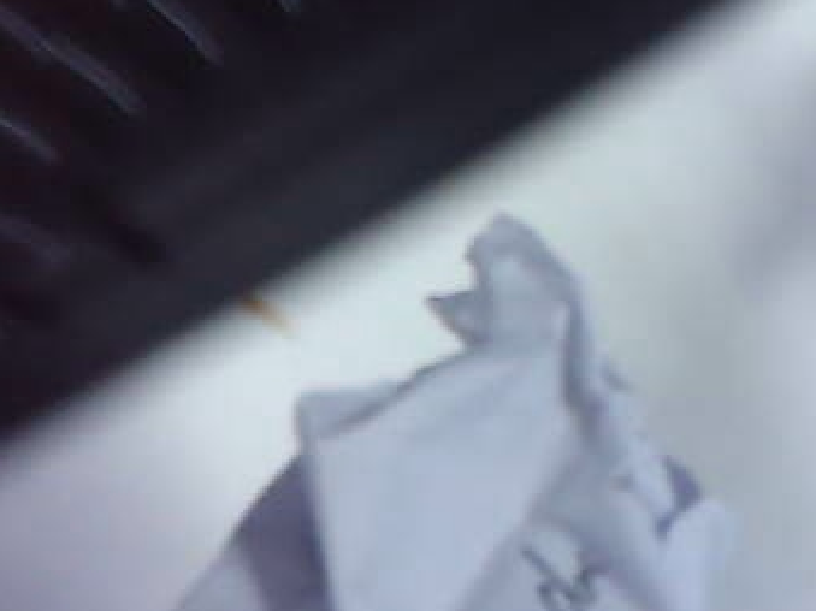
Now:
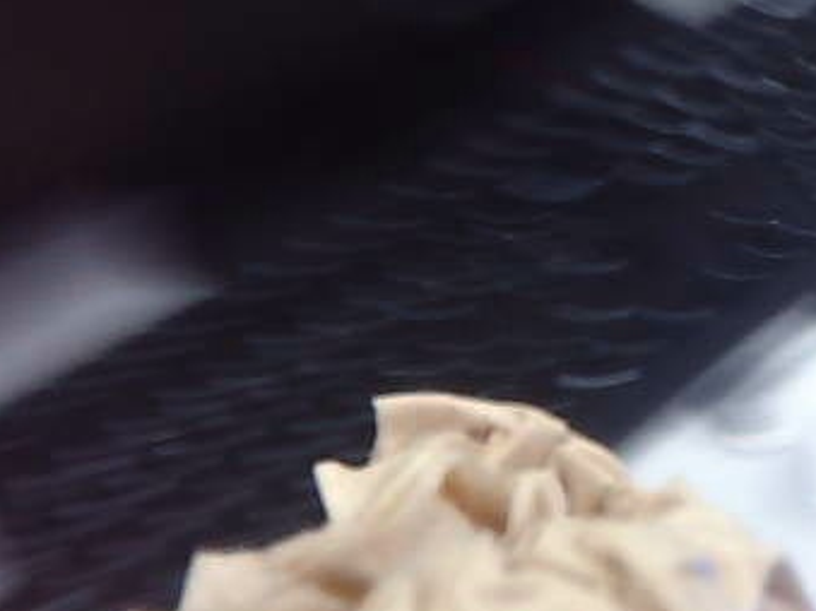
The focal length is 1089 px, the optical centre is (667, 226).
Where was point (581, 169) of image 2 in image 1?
out of view
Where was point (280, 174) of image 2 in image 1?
out of view
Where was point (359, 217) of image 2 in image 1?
out of view
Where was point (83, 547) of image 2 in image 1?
out of view
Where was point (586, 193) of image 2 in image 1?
out of view
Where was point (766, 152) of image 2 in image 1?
out of view
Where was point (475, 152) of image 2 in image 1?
out of view
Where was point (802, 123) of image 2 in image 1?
out of view
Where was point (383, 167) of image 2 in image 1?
out of view
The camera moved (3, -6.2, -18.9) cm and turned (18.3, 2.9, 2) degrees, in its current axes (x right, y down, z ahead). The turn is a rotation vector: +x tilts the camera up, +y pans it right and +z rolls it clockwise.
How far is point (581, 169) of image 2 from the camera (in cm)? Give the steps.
Match in image 1: out of view, so can't triangulate
Depth ≈ 46.8 cm
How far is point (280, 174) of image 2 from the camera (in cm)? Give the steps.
Match in image 1: out of view, so can't triangulate
Depth ≈ 47.2 cm
